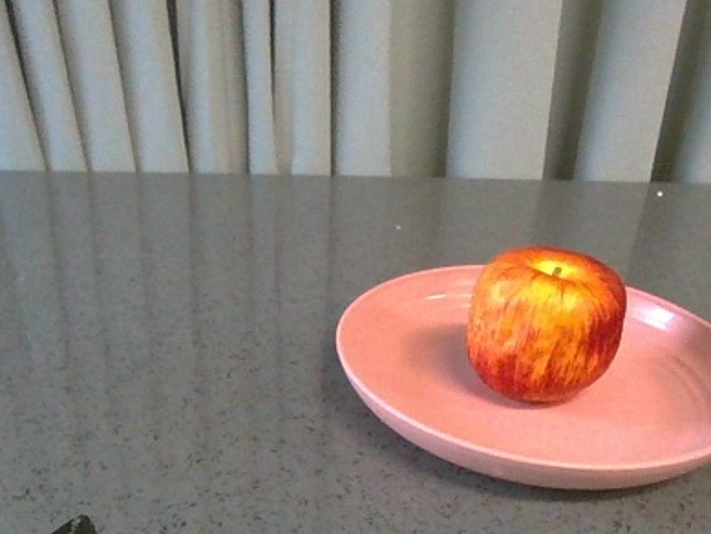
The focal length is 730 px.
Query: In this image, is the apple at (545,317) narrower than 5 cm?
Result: no
